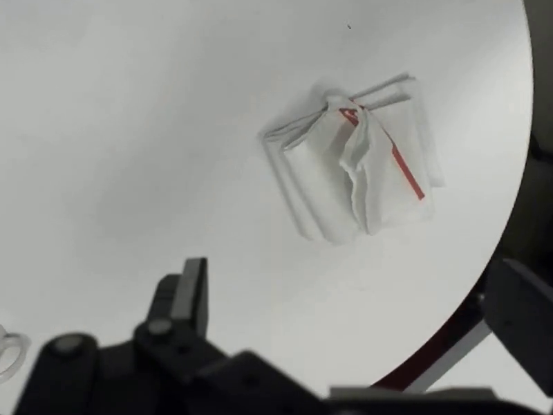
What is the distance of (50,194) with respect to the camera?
598 mm

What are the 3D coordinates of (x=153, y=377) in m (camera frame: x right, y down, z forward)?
(-0.027, 0.038, 0.110)

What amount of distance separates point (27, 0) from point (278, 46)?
25.7 centimetres

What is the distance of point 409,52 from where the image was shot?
1.741ft

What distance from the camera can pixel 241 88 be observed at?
0.547 metres

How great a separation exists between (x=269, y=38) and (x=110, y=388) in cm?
47.0

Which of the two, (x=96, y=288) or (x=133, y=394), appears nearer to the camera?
(x=133, y=394)

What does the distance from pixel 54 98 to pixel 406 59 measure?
379 millimetres

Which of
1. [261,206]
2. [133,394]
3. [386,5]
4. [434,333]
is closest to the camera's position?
[133,394]

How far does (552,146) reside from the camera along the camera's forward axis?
1.383 meters

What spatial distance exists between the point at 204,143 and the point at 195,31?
0.393 ft

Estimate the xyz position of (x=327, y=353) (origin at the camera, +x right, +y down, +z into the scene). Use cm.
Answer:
(7.0, 20.4, 70.7)

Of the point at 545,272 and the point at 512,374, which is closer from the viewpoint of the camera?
the point at 512,374

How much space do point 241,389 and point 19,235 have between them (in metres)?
0.619

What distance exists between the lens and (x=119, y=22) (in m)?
0.517

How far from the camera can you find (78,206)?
60.5 centimetres

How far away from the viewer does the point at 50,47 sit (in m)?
0.526

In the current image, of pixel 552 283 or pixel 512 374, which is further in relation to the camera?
pixel 552 283

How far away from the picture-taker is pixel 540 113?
4.407ft

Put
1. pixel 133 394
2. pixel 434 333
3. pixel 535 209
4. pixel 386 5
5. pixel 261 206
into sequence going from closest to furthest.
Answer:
1. pixel 133 394
2. pixel 386 5
3. pixel 261 206
4. pixel 434 333
5. pixel 535 209

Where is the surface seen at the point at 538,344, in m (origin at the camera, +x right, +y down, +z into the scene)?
(0.069, 0.036, 0.136)

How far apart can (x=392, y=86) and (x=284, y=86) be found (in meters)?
0.113

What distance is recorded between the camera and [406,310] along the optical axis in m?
0.672
